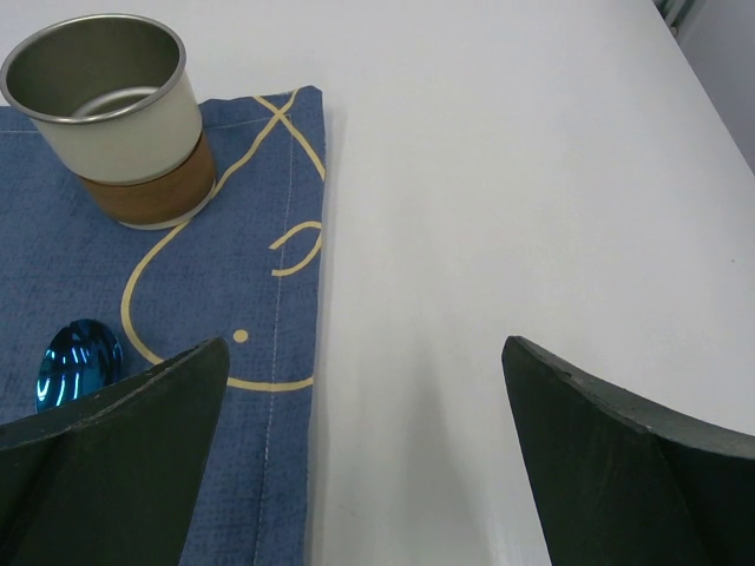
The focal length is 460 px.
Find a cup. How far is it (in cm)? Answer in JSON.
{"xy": [100, 81], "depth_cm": 23.7}
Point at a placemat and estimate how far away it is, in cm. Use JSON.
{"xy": [231, 274], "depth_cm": 24.2}
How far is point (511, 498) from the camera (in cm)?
19.2
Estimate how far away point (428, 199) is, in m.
0.277
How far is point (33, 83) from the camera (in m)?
0.210
